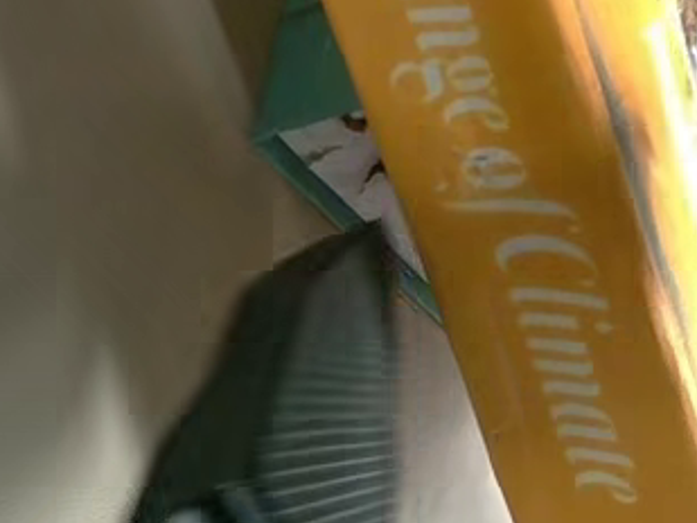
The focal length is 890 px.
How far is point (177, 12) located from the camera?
0.154 m

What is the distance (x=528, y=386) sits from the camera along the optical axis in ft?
0.357

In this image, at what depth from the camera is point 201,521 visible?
0.075m

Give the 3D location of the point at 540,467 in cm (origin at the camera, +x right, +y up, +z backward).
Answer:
(2.4, -2.6, -11.4)

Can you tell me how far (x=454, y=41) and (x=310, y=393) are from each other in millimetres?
39

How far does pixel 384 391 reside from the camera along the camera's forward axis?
0.353 ft

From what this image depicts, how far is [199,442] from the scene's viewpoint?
0.079 meters

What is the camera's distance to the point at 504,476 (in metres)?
0.117

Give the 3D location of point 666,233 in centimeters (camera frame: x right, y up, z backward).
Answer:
(4.0, 0.3, -10.8)

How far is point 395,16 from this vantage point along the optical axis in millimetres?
94

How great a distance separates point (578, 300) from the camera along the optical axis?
0.334ft

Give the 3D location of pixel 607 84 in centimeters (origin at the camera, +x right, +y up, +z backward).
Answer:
(2.9, 2.0, -9.5)

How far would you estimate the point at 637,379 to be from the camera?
0.342 ft
